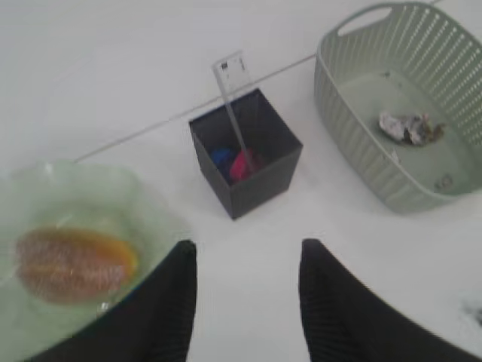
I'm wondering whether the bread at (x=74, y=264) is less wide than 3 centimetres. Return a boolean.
false
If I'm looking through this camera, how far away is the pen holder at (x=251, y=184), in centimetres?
about 30.9 centimetres
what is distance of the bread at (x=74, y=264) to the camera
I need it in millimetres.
about 308 millimetres
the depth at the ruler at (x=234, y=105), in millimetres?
about 327 millimetres
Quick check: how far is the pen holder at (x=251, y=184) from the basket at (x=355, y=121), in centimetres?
about 11.4 centimetres
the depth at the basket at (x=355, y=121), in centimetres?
about 33.9 centimetres
